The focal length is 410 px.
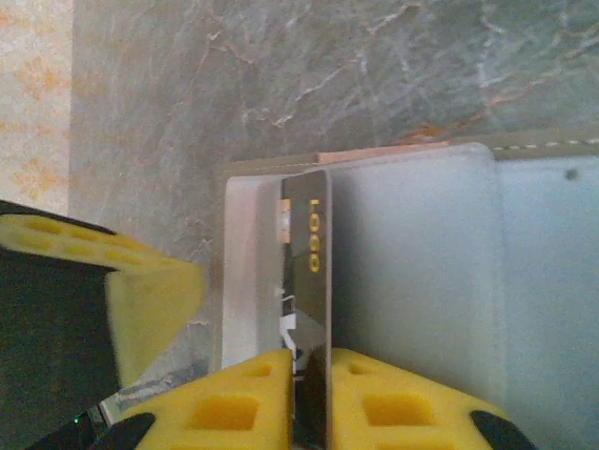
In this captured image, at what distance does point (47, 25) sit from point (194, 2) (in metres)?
0.52

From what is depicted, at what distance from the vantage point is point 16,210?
13.3cm

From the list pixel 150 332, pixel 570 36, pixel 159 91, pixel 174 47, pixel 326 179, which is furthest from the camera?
pixel 159 91

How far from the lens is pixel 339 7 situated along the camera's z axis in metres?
0.11

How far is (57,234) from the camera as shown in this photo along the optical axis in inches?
5.23

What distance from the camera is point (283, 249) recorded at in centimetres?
10.6

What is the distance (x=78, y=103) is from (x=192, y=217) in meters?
0.39

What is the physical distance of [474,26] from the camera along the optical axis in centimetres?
8.0

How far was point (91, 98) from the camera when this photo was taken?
0.42 m

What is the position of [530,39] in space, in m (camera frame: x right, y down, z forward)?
(0.041, -0.033, 0.071)

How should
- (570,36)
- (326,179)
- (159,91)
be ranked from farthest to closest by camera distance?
(159,91) > (326,179) > (570,36)

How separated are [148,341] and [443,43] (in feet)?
0.36

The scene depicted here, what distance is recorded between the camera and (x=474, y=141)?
80mm

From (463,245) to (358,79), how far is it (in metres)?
0.05

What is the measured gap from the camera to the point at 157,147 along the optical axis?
0.795 feet

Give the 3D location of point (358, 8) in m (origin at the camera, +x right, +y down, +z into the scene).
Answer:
(0.016, -0.057, 0.106)

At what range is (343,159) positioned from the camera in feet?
0.37

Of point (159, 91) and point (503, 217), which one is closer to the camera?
point (503, 217)

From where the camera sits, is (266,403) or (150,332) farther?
(150,332)

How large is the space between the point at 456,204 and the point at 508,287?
0.02 meters

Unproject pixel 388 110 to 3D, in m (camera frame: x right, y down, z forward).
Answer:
(0.022, -0.028, 0.099)

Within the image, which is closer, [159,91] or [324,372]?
[324,372]

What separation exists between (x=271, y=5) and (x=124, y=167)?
20.6 centimetres
